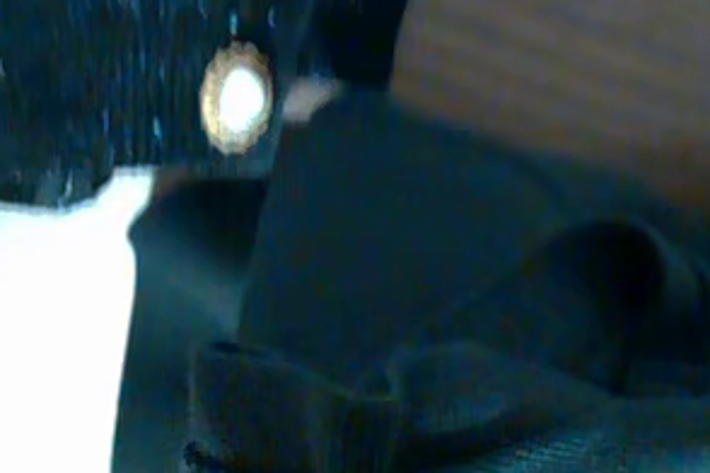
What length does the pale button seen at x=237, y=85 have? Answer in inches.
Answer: 1.0 inches
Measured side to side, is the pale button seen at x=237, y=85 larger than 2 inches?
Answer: nope
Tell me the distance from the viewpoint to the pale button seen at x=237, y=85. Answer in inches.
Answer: 7.2 inches
